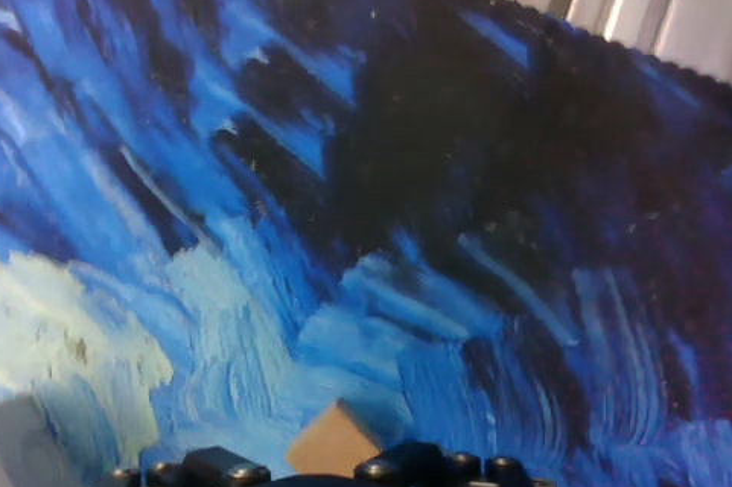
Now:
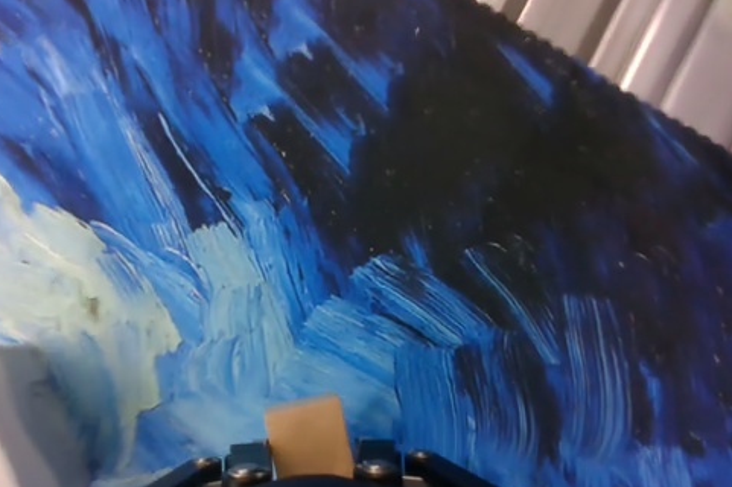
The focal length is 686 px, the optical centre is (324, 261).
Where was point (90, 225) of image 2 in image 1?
[67, 268]
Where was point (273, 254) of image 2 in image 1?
[256, 270]
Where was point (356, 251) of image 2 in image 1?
[342, 255]
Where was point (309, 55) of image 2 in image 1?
[265, 60]
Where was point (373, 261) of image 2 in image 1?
[362, 261]
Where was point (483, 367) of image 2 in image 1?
[494, 360]
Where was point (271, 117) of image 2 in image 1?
[234, 131]
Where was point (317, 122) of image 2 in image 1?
[282, 128]
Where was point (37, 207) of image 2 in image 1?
[12, 257]
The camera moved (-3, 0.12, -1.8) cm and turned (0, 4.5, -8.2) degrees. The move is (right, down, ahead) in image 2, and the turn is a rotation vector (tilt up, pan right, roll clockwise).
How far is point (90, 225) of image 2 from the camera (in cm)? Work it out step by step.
In image 1: (67, 268)
Lens distortion: small
Without the rotation = (67, 268) rotated by (0, -4.5, 8.2) degrees = (5, 226)
Parallax in x = 5 − 90 = -85 px
Pixels from centre = 5 − 324 = -319 px
Depth = (focal length × move right − pixels from centre × move ahead) ÷ parallax = (686 × (-3) − (-319) × (-1.8)) ÷ (-85) = (-2058 − 574.2) ÷ (-85) = -2632.2 ÷ (-85) = 31.0 cm
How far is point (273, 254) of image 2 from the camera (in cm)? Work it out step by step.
In image 1: (256, 270)
Lens distortion: small
Without the rotation = (256, 270) rotated by (0, -4.5, 8.2) degrees = (201, 256)
Parallax in x = 201 − 273 = -72 px
Pixels from centre = 201 − 324 = -123 px
Depth = (focal length × move right − pixels from centre × move ahead) ÷ parallax = (686 × (-3) − (-123) × (-1.8)) ÷ (-72) = (-2058 − 221.4) ÷ (-72) = -2279.4 ÷ (-72) = 31.7 cm
